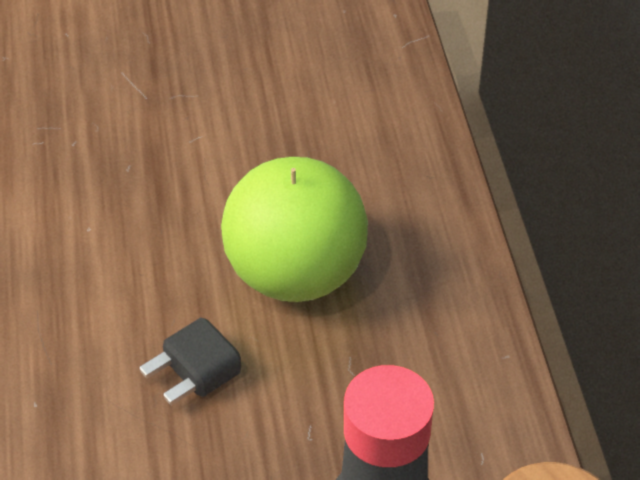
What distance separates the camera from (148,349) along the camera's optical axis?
0.787 m

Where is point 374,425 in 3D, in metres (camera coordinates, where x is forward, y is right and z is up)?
(0.479, 0.018, -0.061)

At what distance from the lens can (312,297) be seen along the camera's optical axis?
78.3 centimetres

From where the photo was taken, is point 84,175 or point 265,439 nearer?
point 265,439

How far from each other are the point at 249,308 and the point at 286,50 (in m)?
0.214

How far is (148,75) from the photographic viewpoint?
3.050 feet

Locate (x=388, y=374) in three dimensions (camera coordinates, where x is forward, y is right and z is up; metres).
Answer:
(0.492, 0.023, -0.046)

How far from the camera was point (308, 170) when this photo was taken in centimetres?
77.4

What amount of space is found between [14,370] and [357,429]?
34.7 centimetres

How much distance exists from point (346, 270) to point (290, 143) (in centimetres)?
13.9

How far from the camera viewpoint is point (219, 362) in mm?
757

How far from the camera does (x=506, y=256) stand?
0.829 m

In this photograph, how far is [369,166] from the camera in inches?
34.48

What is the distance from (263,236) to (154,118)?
17.9cm

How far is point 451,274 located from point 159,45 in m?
0.265

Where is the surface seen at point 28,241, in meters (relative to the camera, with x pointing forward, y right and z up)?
(0.838, -0.169, -0.001)

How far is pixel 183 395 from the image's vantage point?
0.754 meters

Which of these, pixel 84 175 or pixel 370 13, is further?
pixel 370 13

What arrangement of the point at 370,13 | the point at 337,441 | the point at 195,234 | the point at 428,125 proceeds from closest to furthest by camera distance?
the point at 337,441, the point at 195,234, the point at 428,125, the point at 370,13

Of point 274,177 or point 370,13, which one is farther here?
point 370,13

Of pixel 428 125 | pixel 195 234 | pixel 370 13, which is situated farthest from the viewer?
pixel 370 13

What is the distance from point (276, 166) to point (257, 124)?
0.128m

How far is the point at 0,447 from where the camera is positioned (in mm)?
746
